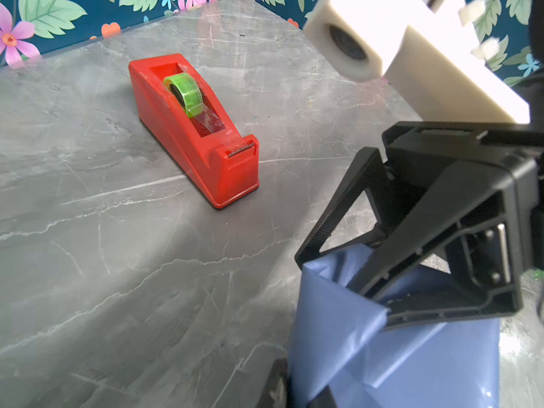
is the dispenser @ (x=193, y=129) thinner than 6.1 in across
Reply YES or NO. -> YES
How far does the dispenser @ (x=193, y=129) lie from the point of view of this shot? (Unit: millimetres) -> I'd estimate 245 mm.
